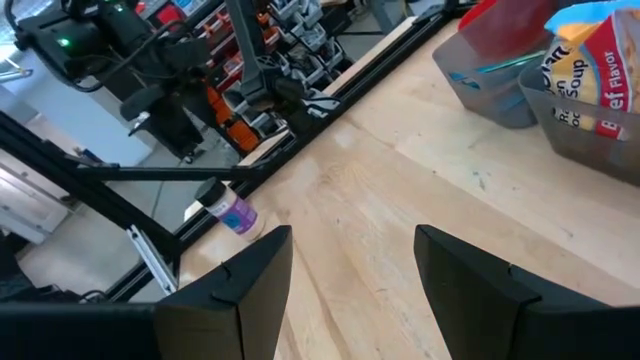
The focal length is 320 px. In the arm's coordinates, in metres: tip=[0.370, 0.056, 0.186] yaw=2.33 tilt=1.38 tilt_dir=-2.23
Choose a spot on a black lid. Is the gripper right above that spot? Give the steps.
Black lid: at (212, 189)
Where the gripper would land: below the picture
Offset right in the picture ≈ -0.259 m
Offset up in the picture ≈ 0.307 m
Picture right, in the arm's axes = (cos(yaw), sin(yaw)) = (cos(2.33), sin(2.33)) = (-0.688, 0.725)
Picture up, in the arm's axes = (-sin(yaw), cos(yaw)) = (-0.725, -0.688)
Move = offset right × picture right + offset up × picture up = -0.259 × (-0.688, 0.725) + 0.307 × (-0.725, -0.688) = (-0.044, -0.399) m
New position = tip + move = (0.370, 0.056) + (-0.044, -0.399) = (0.326, -0.343) m
Distance to move = √((-0.044)² + (-0.399)²) = 0.401 m
Lined up (within 0.02 m)? 0.401 ≥ 0.02, so no
